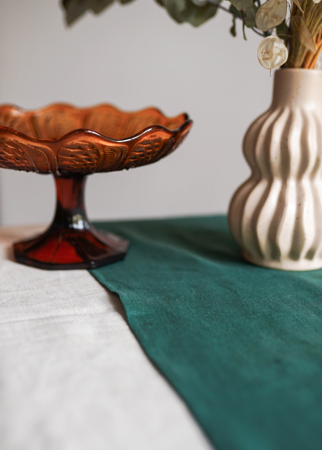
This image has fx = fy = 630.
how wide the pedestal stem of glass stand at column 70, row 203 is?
2.7 cm
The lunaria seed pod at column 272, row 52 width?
2.6 cm
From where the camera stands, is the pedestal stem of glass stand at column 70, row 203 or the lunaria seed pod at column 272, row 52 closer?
The lunaria seed pod
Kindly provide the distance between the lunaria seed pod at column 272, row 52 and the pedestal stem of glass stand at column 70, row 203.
24.9 cm
